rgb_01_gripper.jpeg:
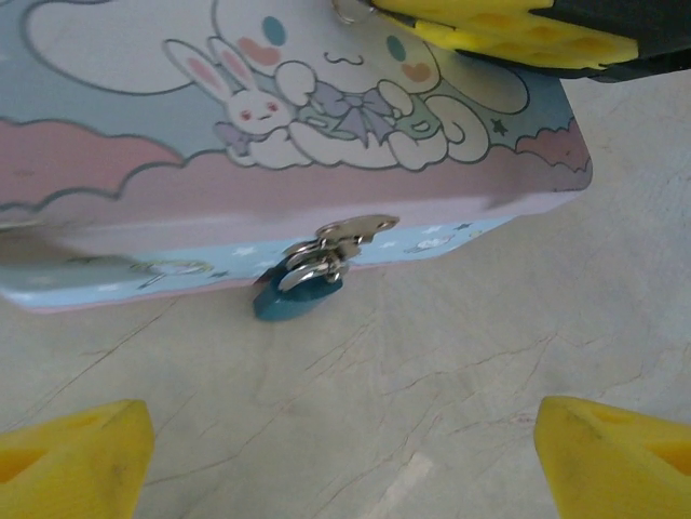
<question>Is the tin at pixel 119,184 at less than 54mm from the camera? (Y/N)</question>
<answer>N.</answer>
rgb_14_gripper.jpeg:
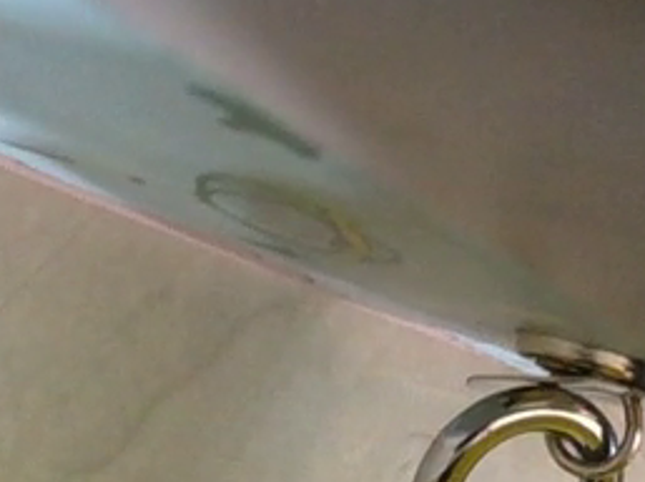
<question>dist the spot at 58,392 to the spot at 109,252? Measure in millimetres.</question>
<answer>14mm.</answer>
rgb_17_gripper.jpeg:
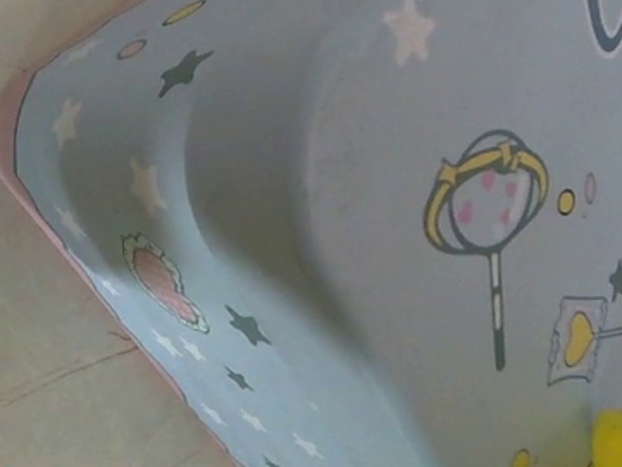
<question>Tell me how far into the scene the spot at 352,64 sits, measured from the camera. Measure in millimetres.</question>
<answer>58mm.</answer>
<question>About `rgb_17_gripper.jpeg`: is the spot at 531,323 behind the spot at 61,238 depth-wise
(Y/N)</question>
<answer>N.</answer>
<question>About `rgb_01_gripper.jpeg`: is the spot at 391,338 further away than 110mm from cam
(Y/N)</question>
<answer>Y.</answer>
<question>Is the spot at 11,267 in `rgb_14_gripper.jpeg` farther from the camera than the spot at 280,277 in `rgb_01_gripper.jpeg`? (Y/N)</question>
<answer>N.</answer>
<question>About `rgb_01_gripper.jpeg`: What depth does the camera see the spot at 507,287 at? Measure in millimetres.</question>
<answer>207mm.</answer>
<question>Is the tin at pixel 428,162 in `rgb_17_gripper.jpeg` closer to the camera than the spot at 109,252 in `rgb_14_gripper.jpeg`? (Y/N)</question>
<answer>Y.</answer>
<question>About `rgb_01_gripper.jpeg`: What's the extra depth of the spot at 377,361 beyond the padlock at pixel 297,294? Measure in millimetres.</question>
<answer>35mm.</answer>
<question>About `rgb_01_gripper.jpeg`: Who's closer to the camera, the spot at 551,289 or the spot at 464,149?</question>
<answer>The spot at 464,149.</answer>
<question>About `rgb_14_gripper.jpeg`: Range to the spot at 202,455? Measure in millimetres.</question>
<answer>110mm.</answer>
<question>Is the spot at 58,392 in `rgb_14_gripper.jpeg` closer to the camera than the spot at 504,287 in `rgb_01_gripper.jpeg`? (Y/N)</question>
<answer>Y.</answer>
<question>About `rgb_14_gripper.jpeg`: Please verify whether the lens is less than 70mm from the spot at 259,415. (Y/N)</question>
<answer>N.</answer>
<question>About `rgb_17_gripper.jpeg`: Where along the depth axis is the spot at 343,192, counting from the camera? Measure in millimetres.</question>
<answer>59mm.</answer>
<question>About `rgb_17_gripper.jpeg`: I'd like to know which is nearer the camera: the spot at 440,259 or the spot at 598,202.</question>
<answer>The spot at 440,259.</answer>
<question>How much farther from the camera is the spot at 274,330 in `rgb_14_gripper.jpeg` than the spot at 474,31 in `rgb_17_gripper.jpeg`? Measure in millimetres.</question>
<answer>49mm.</answer>
